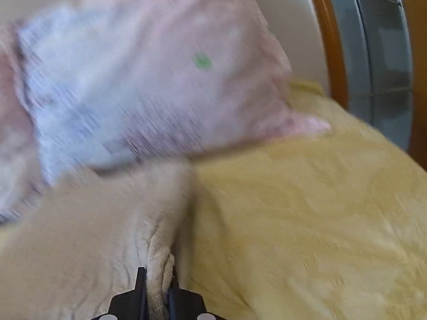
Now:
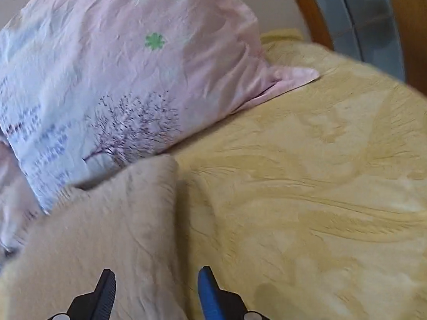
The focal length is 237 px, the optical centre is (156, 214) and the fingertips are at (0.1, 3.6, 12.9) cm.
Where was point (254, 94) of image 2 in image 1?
[272, 131]
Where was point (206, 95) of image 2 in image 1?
[233, 121]
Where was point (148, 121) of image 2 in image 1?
[178, 132]
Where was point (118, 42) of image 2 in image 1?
[172, 54]
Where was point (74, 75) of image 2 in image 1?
[123, 71]
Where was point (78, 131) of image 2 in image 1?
[112, 122]
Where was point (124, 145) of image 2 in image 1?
[150, 147]
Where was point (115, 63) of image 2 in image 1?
[164, 72]
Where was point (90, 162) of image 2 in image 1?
[115, 154]
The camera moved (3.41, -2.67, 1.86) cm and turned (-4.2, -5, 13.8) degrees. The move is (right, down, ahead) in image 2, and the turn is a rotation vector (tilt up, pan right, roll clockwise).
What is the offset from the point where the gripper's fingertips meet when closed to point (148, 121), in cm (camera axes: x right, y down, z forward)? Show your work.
In image 1: (178, 132)
Lens distortion: small
Without the rotation = (178, 132) rotated by (4.2, 5, -13.8) degrees = (177, 106)
Parallax in x = 177 - 148 = 29 px
Pixels from centre = 177 - 156 = 21 px
Depth = (focal length · move right - pixels from centre · move ahead) / parallax = (237 · 3.41 - 21 · 1.86) / 29 = (808.17 - 39.06) / 29 = 769.11 / 29 = 26.5 cm
Right of the camera ≈ -0.9 cm
Down from the camera ≈ -10.9 cm
From the fingertips = (right, down, depth) - fingertips = (-0.9, -10.9, 26.5) - (0.1, 3.6, 12.9) = (-1.0, -14.5, 13.6) cm
Between the fingers? no
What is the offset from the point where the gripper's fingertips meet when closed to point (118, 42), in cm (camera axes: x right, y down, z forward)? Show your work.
In image 1: (172, 54)
Lens distortion: too large to triangulate
Estimated depth ≈ 22.6 cm
Right of the camera ≈ -4.5 cm
Down from the camera ≈ -20.5 cm
From the fingertips = (right, down, depth) - fingertips = (-4.5, -20.5, 22.6) - (0.1, 3.6, 12.9) = (-4.6, -24.1, 9.7) cm
Between the fingers? no
